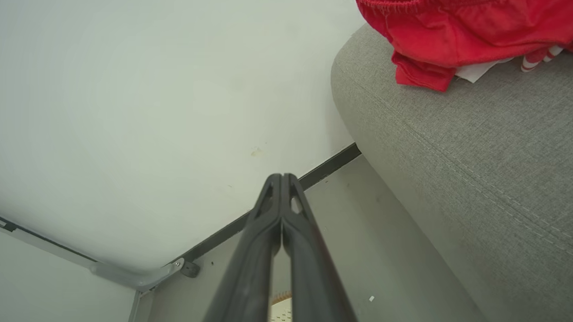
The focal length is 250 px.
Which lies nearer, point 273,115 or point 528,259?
point 528,259

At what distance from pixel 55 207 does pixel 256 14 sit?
71.9cm

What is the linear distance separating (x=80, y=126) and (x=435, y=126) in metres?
0.678

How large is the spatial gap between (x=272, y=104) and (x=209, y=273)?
1.872ft

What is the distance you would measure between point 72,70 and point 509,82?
0.677m

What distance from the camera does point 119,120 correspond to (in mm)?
565

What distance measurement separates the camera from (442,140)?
0.726ft

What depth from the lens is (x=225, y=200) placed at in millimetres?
746

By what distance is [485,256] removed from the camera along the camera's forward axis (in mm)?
188

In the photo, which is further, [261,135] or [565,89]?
[261,135]

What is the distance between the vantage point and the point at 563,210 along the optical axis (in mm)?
141

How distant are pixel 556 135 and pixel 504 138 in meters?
0.029

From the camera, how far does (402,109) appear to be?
0.275 meters

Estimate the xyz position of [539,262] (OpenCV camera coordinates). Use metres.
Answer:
(0.165, 0.066, 0.149)

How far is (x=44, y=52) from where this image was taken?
1.542 feet

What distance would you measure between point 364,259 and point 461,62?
44.9 cm

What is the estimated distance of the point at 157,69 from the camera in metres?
0.517

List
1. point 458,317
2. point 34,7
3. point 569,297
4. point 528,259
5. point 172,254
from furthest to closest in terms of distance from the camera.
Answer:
point 172,254 > point 34,7 > point 458,317 > point 528,259 > point 569,297

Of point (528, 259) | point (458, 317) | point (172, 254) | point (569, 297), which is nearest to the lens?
point (569, 297)

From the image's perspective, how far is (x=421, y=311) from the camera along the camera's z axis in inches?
16.24

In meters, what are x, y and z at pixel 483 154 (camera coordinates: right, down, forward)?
(0.152, -0.005, 0.188)

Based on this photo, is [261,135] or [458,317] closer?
[458,317]

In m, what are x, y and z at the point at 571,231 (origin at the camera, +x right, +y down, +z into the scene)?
(0.171, 0.042, 0.136)
